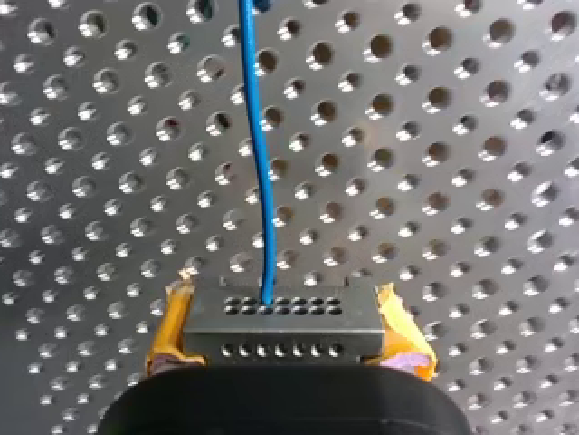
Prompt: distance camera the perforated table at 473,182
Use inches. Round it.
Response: The depth is 8in.

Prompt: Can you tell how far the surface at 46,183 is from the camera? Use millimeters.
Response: Roughly 223mm.

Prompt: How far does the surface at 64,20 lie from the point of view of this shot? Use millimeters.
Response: Estimated at 197mm.

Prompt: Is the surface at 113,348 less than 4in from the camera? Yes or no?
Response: no

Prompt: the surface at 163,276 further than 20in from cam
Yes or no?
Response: no

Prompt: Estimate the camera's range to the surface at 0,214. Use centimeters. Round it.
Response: 23cm or so.

